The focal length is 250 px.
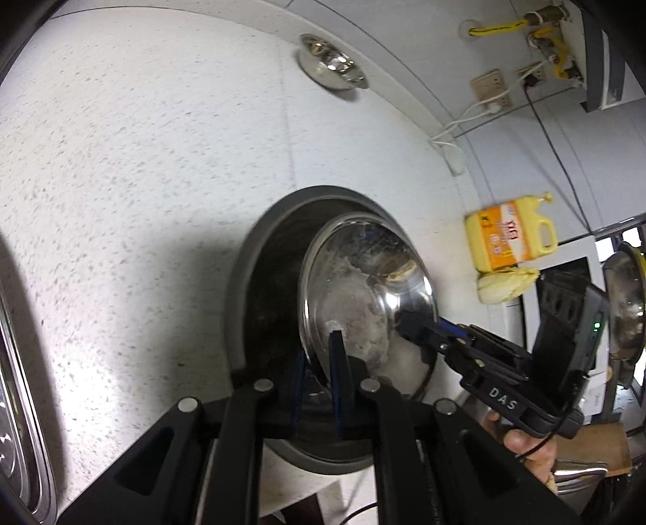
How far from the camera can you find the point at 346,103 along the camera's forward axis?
33.1 centimetres

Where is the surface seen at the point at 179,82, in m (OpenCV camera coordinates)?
(-0.137, -0.185, 0.161)

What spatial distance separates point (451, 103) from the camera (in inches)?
17.58

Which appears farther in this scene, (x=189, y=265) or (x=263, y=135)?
(x=263, y=135)

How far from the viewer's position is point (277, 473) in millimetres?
145

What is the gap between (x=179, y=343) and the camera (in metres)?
0.134

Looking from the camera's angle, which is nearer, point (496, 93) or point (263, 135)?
point (263, 135)

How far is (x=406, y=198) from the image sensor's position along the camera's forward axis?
0.365 m

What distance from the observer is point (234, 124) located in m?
0.195

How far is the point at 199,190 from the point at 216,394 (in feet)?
0.474

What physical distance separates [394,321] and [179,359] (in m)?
0.159

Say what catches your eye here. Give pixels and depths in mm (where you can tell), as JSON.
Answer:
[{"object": "steel bowl", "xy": [363, 290], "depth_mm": 184}, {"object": "yellow bottle", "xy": [511, 236], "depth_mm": 450}, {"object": "white counter", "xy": [141, 181], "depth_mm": 135}, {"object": "larger dark basin", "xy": [259, 282]}]

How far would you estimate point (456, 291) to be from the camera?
41.8 cm

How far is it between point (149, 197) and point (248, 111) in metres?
0.139

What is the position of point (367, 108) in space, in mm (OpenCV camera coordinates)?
(85, -291, 370)

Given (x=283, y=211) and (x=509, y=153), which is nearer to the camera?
(x=283, y=211)

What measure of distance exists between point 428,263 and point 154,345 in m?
0.362

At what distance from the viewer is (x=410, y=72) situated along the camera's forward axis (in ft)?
1.187
